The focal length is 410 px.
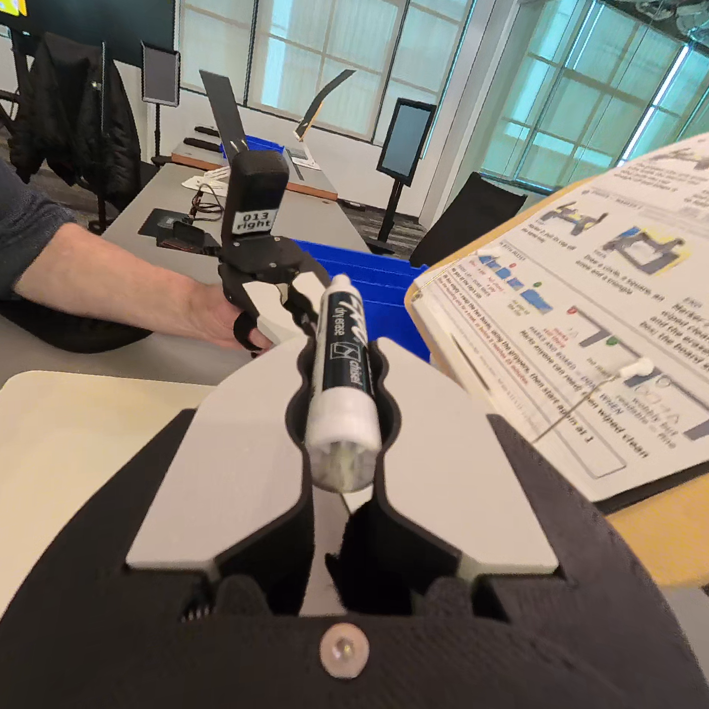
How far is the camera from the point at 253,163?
0.321 m

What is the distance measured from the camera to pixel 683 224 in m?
0.299

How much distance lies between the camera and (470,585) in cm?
6.2

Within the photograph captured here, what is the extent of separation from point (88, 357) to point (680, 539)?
521 mm

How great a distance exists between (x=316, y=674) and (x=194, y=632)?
1.6 centimetres

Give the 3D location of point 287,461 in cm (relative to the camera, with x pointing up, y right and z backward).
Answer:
(-2.2, -1.4, -8.0)

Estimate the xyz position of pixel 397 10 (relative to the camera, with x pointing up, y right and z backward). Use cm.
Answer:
(357.9, 43.7, -441.3)

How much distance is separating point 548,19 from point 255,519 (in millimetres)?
6056

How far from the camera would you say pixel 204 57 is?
167.67 inches

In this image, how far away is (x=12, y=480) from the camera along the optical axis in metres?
0.304

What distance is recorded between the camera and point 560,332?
287mm

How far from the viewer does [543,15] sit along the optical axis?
4.456m

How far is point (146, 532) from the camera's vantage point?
0.213 feet

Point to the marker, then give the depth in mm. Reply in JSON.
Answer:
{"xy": [341, 381], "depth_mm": 101}

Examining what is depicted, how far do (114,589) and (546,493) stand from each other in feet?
0.241
